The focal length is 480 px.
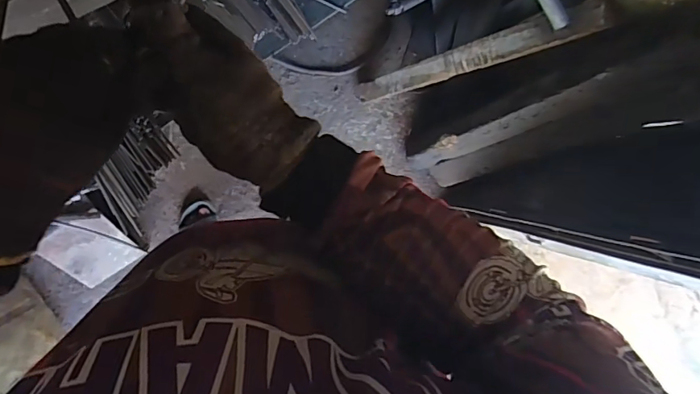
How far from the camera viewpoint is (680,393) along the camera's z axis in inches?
70.15

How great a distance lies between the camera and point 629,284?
162.3 centimetres

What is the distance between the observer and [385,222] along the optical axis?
0.322m

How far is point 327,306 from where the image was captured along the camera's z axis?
12.24 inches

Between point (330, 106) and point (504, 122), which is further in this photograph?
point (330, 106)

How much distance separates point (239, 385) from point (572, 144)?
988 mm

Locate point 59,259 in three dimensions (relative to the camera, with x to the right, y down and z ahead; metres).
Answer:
(-0.635, 0.134, 0.998)

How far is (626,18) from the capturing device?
2.797 feet

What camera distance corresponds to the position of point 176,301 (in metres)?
0.282

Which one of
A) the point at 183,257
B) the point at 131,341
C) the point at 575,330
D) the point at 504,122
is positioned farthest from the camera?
the point at 504,122

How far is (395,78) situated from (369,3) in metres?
0.228

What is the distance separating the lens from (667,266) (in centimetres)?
74.3

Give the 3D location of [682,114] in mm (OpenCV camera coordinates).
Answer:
(587, -153, 903)

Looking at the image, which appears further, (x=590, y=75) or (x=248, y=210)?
(x=248, y=210)

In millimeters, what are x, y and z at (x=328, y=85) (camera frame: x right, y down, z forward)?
(-64, -315, 1303)

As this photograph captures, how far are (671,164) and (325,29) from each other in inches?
32.67

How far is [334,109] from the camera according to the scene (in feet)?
4.275

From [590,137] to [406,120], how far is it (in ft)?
1.545

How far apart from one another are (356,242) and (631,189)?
2.803 feet

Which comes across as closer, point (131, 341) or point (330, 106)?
point (131, 341)

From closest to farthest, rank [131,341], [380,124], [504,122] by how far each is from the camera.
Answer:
[131,341], [504,122], [380,124]

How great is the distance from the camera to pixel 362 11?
1.250 metres

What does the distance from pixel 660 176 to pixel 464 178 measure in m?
0.433
